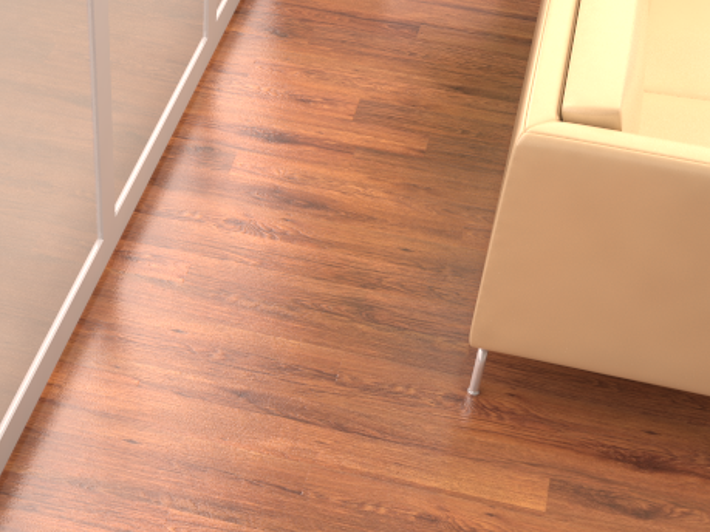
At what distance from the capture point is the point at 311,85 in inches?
174

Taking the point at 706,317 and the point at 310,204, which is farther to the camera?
the point at 310,204

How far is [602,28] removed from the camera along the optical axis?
3.22m

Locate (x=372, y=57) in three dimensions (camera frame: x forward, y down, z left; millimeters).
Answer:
(4575, -674, -50)

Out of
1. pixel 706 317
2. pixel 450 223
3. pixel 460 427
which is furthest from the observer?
pixel 450 223

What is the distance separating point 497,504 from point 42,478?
1.07 meters

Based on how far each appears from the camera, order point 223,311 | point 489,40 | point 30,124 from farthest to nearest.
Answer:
point 489,40, point 223,311, point 30,124

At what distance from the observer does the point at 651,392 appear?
11.6 ft

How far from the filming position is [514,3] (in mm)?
4905

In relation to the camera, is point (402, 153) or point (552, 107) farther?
point (402, 153)

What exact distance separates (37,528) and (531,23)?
8.65 ft

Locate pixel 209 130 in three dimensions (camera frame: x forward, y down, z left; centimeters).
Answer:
(420, -41, 45)

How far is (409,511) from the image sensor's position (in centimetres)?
316

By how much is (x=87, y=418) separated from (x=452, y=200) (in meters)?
1.33

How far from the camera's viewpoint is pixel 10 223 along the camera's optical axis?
2.86 meters

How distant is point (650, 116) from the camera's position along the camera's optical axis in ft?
12.3

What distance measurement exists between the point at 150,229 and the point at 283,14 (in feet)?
3.98

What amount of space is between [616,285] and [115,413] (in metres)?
1.22

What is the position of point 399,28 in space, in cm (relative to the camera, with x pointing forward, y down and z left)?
(473, -79, -14)

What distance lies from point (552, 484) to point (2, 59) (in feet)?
5.26

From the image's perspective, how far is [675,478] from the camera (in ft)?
10.9

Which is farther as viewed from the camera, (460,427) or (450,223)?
(450,223)

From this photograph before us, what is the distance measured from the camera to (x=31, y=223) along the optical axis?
2998 mm
